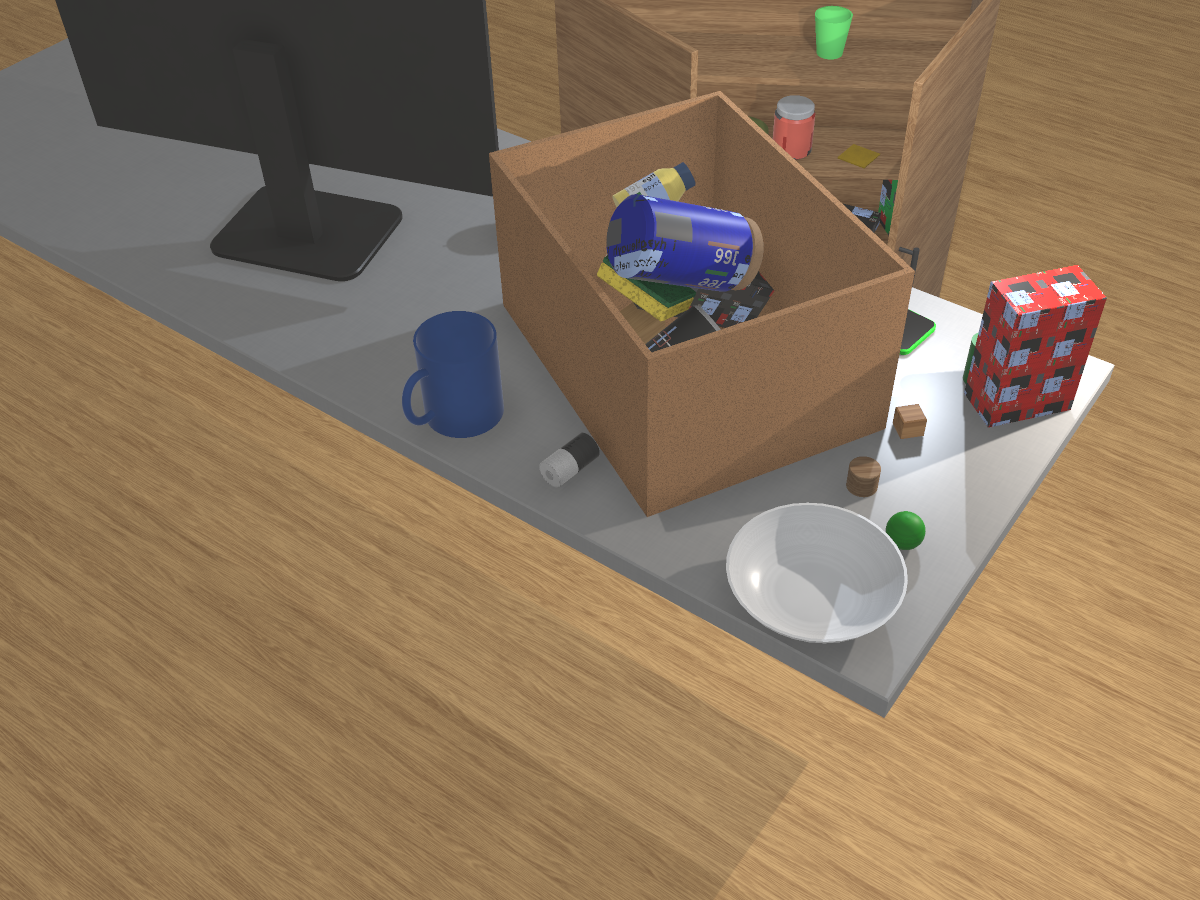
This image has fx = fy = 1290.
In this photo, does the box at (1033, 345) lie less than 2 m from the point the shot was taken from? Answer yes or no.
yes
the depth at the battery at (569, 460)? Report lengths in meters. Round it.
about 1.4 m
Tell me the distance from the viewpoint to the jar at (683, 244). Report lengths in meters. Round it.
about 1.3 m
